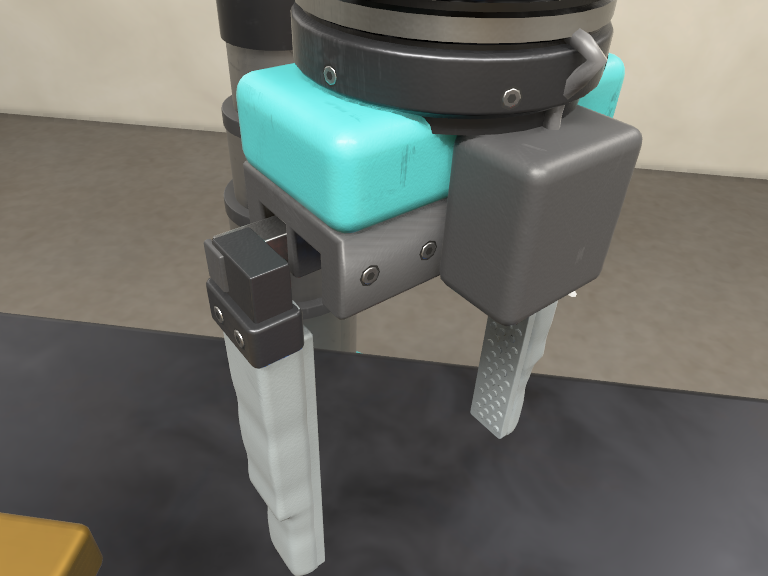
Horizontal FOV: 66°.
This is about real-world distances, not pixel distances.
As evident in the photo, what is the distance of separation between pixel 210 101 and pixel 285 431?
103.17 inches

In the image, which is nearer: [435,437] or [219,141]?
[435,437]

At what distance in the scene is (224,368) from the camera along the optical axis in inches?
16.68

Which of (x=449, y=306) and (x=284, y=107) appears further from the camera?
(x=449, y=306)

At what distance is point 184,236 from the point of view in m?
1.951

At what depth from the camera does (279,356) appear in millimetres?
126

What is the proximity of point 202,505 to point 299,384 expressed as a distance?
0.242 meters

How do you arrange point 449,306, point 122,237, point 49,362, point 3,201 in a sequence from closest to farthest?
1. point 49,362
2. point 449,306
3. point 122,237
4. point 3,201

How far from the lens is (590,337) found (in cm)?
163.2

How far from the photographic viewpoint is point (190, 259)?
1.851m

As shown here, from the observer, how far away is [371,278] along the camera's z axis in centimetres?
11.7

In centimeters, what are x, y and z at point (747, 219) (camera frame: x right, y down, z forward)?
(132.4, -25.0, 217.1)

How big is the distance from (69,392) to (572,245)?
0.386 meters

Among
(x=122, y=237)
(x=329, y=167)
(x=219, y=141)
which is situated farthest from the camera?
(x=219, y=141)

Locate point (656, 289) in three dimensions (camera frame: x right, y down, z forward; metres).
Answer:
(0.830, 0.005, 1.816)

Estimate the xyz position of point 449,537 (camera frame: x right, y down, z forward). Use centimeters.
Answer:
(3.6, 13.8, 32.9)

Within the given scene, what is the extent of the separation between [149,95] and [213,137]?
321 millimetres

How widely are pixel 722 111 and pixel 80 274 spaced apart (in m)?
2.353

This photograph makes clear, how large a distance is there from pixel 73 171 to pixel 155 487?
2.266m

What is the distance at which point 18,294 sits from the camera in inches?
66.49

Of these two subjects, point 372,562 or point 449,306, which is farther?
point 449,306

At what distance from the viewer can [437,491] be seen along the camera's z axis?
352mm

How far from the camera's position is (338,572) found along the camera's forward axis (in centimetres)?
31.2
